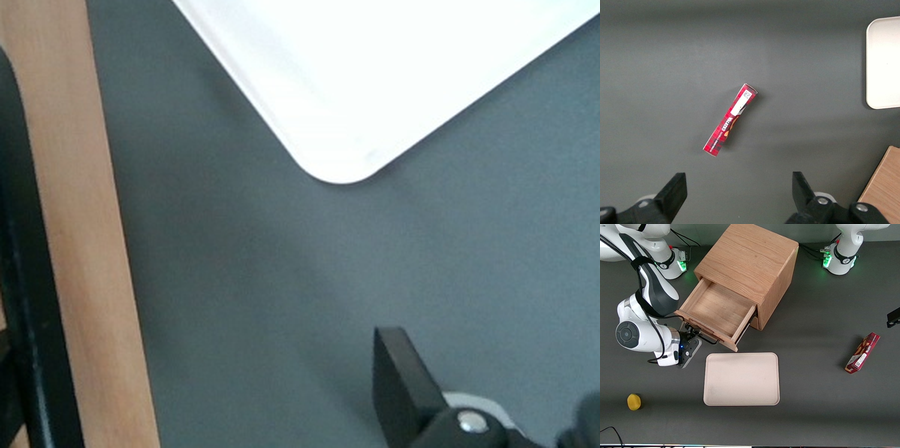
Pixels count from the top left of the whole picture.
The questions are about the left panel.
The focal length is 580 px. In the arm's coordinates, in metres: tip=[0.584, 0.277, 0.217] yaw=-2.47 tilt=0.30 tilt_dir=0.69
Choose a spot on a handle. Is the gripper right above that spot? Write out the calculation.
Handle: pixel (18, 260)
Where the gripper would land: (328, 175)
Error right in the image ≈ -0.027 m
Error up in the image ≈ 0.032 m, after correcting for the viewing angle (in raw pixels, the point is below the landing spot)
Image right, in the arm's axes = (cos(yaw), sin(yaw)) = (cos(-2.47), sin(-2.47)) = (-0.783, -0.622)
Image up, in the arm's axes = (-sin(yaw), cos(yaw)) = (0.622, -0.783)
Move = error right * image right + error up * image up = -0.027 * (-0.783, -0.622) + 0.032 * (0.622, -0.783) = (0.041, -0.008) m
Goal = tip + move = (0.584, 0.277) + (0.041, -0.008) = (0.625, 0.269) m
Distance to move = sqrt(0.041^2 + (-0.008)^2) = 0.042 m
Lined up (within 0.02 m)? 0.042 >= 0.02, so no
